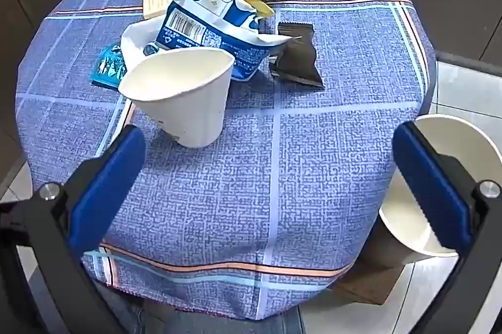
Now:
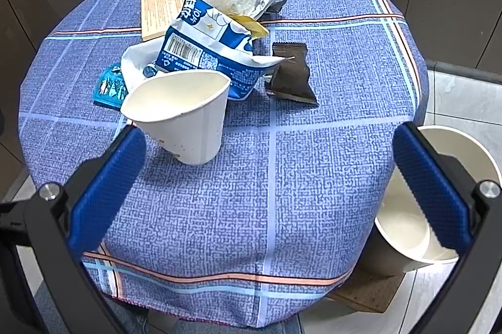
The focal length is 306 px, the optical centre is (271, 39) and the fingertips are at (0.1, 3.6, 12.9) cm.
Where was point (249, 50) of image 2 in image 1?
[254, 28]
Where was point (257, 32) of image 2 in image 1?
[262, 12]
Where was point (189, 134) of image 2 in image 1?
[190, 115]
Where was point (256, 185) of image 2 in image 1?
[259, 169]
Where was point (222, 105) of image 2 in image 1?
[225, 86]
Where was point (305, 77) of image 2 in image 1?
[311, 58]
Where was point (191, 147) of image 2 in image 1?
[191, 129]
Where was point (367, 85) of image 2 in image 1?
[374, 69]
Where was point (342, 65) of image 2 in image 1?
[350, 48]
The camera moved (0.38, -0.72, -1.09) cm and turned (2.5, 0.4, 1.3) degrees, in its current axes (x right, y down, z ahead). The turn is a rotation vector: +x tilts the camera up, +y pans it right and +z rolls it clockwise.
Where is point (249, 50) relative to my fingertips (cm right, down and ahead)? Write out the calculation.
In image 1: (254, 28)
Lens distortion: small
Without the rotation = (254, 28) rotated by (-2.5, -0.4, -1.3) degrees = (252, 42)
Disparity in y = 42 − 50 = -8 px, too small to triangulate
Estimated depth ≈ 25.9 cm
Right of the camera = (x − centre x) × depth ÷ focal length = (249 − 271) × 25.9 ÷ 306 = -1.9 cm
Down from the camera = (y − centre y) × depth ÷ focal length = (50 − 39) × 25.9 ÷ 306 = 0.9 cm
From the fingertips = (right, down, depth) − fingertips = (-1.9, 0.9, 25.9) − (0.1, 3.6, 12.9) = (-2.0, -2.7, 13.0) cm
If I closed now, would that point be between the fingertips? no
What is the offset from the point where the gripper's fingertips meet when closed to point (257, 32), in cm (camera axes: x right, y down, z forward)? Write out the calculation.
In image 1: (262, 12)
Lens distortion: small
Without the rotation = (262, 12) rotated by (-2.5, -0.4, -1.3) degrees = (259, 26)
Disparity in y = 26 − 32 = -6 px, too small to triangulate
Estimated depth ≈ 35.6 cm
Right of the camera = (x − centre x) × depth ÷ focal length = (257 − 271) × 35.6 ÷ 306 = -1.6 cm
Down from the camera = (y − centre y) × depth ÷ focal length = (32 − 39) × 35.6 ÷ 306 = -0.8 cm
From the fingertips = (right, down, depth) − fingertips = (-1.6, -0.8, 35.6) − (0.1, 3.6, 12.9) = (-1.7, -4.4, 22.7) cm
If I closed now, would that point be between the fingertips? no
